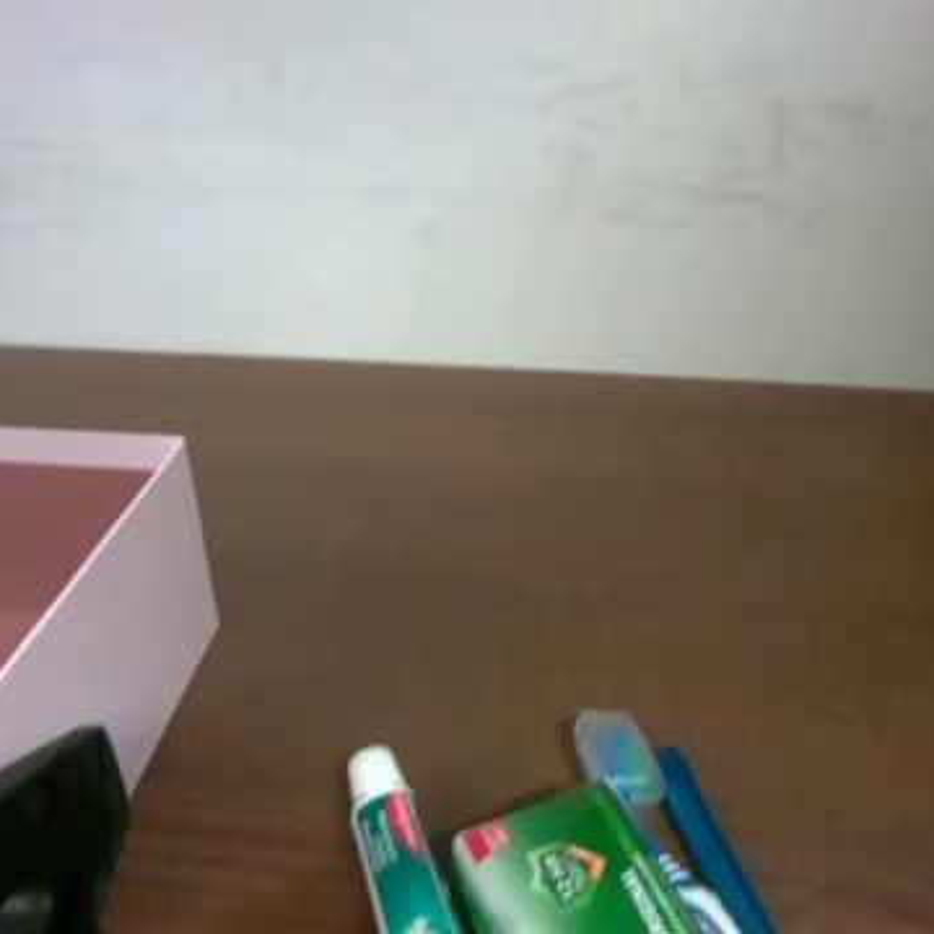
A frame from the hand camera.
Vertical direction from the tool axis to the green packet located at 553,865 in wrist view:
Down.
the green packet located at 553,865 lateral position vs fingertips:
Right by 7 millimeters.
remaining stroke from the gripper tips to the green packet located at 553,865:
100 millimeters.
